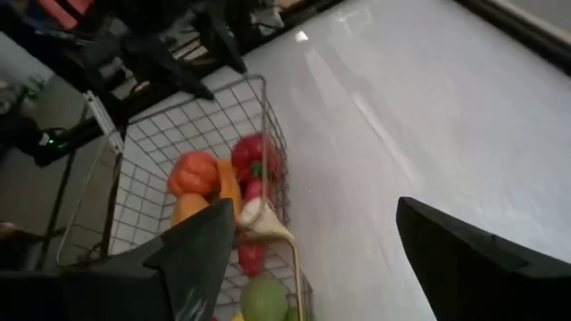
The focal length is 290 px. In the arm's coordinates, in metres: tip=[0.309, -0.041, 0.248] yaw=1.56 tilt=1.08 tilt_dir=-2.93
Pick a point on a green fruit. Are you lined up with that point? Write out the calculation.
Green fruit: at (262, 300)
Spot straight below the gripper: below the image
Gap right in the image ≈ -0.111 m
Gap up in the image ≈ 0.016 m
Image right, in the arm's axes = (cos(yaw), sin(yaw)) = (cos(1.56), sin(1.56)) = (0.011, 1.000)
Image up, in the arm's axes = (-sin(yaw), cos(yaw)) = (-1.000, 0.011)
Move = gap right × image right + gap up × image up = -0.111 × (0.011, 1.000) + 0.016 × (-1.000, 0.011) = (-0.017, -0.111) m
Target = tip + move = (0.309, -0.041) + (-0.017, -0.111) = (0.292, -0.152) m
Distance to move = √((-0.017)² + (-0.111)²) = 0.112 m
Lined up (within 0.02 m)? 0.112 ≥ 0.02, so no
